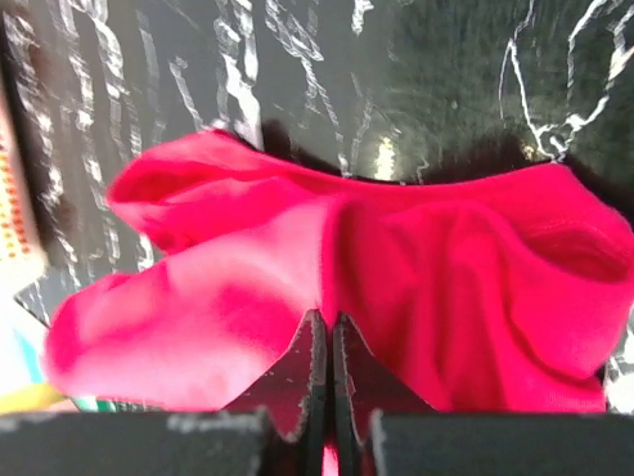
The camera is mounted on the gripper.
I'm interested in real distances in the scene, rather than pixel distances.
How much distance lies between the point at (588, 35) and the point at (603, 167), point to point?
3.8 centimeters

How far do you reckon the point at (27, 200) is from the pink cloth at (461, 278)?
48.4 centimeters

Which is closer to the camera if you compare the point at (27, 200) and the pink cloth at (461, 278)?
the pink cloth at (461, 278)

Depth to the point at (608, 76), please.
14.1 centimeters

